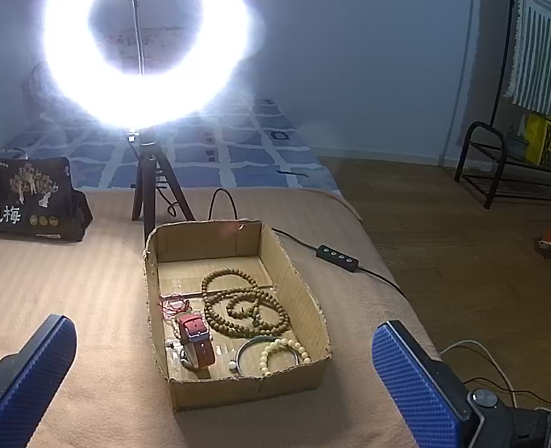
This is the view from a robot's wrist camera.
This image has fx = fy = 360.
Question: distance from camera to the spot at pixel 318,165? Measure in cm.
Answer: ~97.1 centimetres

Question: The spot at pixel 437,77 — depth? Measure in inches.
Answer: ~72.6 inches

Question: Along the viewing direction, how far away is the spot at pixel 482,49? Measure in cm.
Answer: ~177.1 centimetres

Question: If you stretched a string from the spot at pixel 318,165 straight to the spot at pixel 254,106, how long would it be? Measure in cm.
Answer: ~66.7 centimetres

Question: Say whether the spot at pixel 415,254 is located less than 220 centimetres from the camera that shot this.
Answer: Yes

